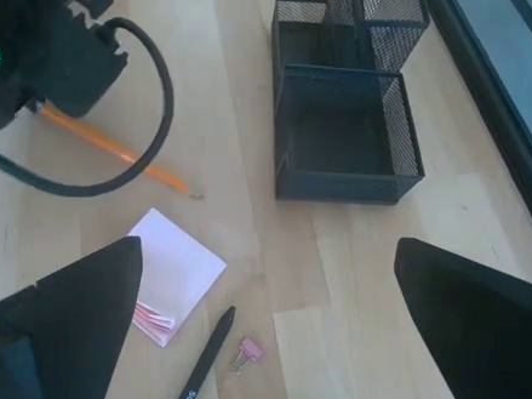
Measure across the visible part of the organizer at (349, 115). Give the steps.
Actual size ≈ 11.1 cm
Edges: (274, 92), (405, 92)
Size in the image = 405 - 274 = 131 px
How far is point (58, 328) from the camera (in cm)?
7.3
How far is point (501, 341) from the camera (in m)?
0.070
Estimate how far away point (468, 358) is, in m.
0.078
